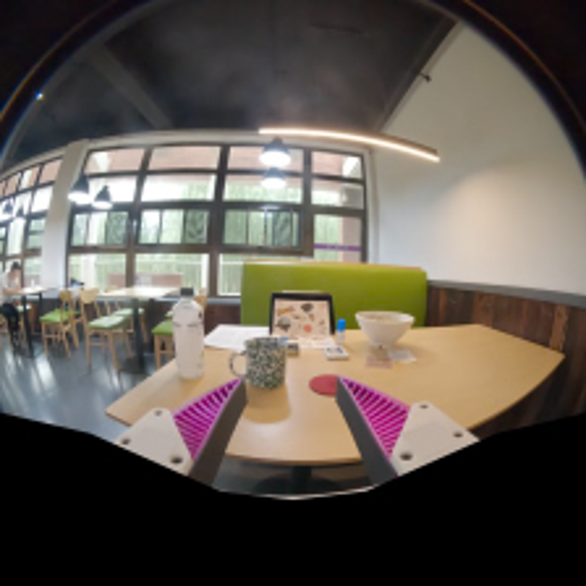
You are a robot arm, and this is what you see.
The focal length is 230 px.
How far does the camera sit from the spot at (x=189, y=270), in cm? Depth: 303.4 centimeters.
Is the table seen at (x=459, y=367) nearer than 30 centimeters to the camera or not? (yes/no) no
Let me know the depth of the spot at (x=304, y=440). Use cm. I'd say 29.2 centimeters.
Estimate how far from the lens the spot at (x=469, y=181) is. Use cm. About 113.8 centimeters.
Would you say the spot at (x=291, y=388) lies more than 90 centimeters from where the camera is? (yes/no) no
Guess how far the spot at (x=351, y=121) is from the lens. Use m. About 2.507 meters from the camera.
